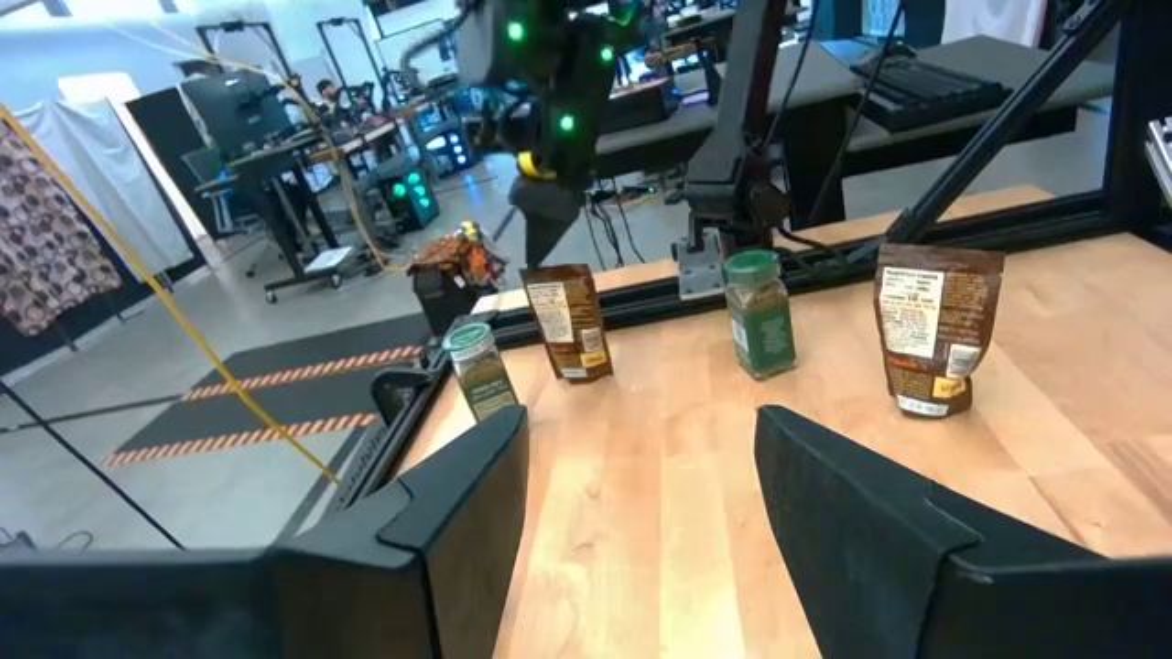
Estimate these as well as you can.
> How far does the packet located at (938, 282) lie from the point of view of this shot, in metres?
about 0.404 metres
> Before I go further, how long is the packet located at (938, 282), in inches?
about 4.8 inches
